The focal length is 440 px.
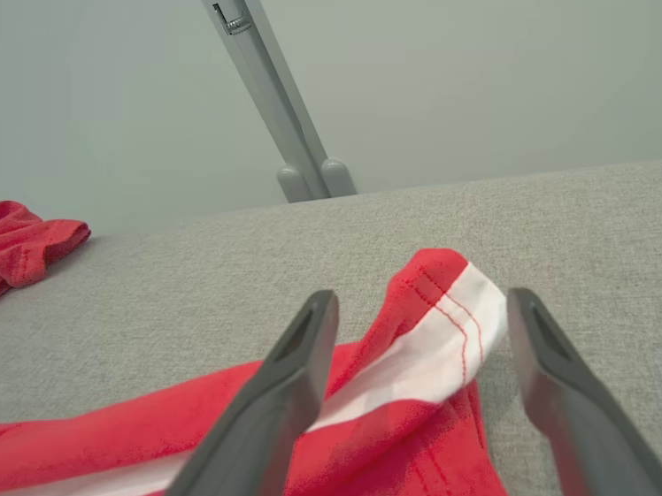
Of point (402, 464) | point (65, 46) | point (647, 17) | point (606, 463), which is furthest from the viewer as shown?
point (65, 46)

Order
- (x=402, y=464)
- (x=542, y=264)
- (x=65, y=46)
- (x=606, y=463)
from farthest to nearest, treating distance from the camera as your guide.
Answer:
1. (x=65, y=46)
2. (x=542, y=264)
3. (x=402, y=464)
4. (x=606, y=463)

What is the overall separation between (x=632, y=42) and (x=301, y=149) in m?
0.40

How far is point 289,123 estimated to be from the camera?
1.915ft

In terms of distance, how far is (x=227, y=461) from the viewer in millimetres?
68

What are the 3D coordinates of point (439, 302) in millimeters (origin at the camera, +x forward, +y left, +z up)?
(125, -32, -16)

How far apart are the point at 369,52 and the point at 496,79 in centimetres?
14.1

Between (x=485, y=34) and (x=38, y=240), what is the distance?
0.43m

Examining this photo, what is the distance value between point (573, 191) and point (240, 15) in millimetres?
444

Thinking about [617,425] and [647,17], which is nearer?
[617,425]

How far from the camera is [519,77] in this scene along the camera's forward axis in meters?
0.44

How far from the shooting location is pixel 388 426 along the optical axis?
10.9 centimetres

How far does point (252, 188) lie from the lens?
680 millimetres

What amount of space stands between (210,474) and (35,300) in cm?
31.2

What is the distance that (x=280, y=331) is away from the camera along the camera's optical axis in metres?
0.20

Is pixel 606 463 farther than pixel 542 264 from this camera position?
No

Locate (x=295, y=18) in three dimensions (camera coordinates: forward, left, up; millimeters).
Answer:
(494, 37, 248)

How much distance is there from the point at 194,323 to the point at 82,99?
57.3 cm

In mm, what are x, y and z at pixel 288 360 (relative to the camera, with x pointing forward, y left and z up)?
(86, 8, -22)

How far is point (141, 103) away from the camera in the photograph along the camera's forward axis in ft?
2.10

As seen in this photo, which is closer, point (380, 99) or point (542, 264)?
point (542, 264)

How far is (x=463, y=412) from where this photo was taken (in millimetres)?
115

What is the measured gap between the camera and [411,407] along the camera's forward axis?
11.0 cm
